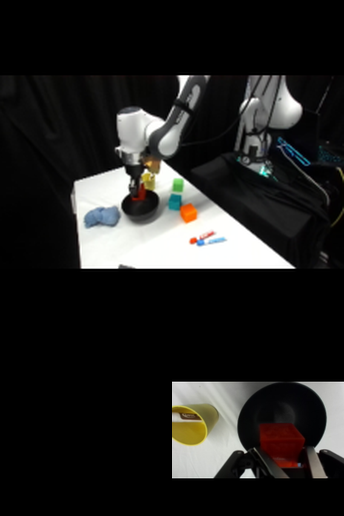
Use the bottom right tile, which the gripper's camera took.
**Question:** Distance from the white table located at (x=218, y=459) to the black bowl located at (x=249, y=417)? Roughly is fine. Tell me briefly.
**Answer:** 0.18 meters

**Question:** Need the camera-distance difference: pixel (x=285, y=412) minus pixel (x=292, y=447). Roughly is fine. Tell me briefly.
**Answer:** 0.12 meters more distance.

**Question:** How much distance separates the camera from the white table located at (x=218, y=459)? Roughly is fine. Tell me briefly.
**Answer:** It's 0.30 meters away.

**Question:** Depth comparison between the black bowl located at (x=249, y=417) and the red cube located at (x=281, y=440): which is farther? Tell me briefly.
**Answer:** I think the black bowl.

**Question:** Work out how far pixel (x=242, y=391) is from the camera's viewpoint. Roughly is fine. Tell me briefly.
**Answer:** Estimated at 0.22 meters.

